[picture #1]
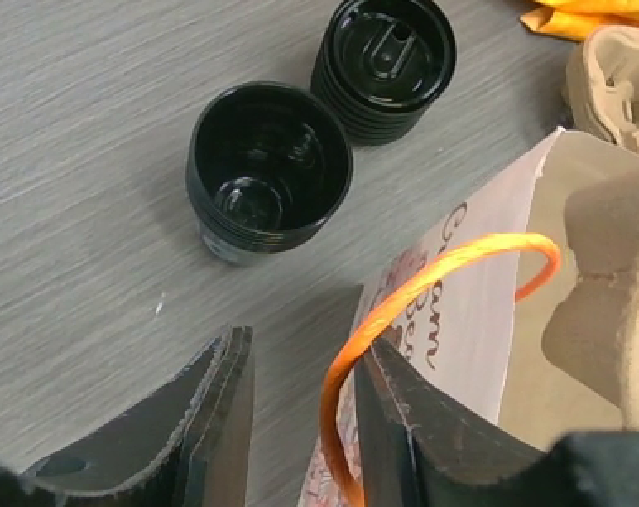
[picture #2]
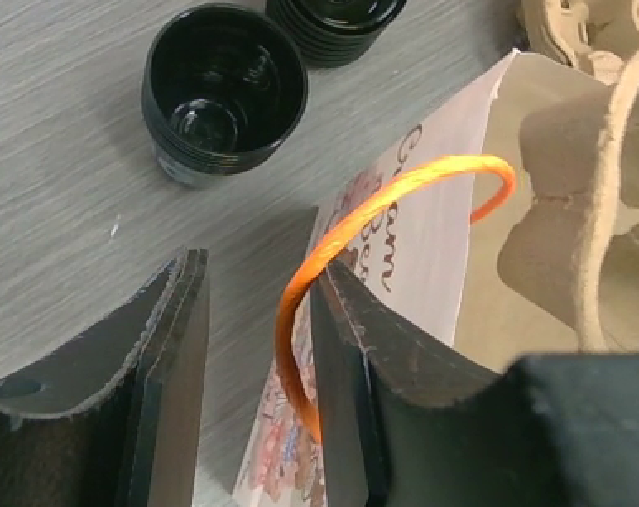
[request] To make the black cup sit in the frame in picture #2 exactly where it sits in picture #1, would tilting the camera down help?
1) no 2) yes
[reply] 1) no
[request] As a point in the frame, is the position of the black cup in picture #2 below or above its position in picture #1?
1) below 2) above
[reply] 2) above
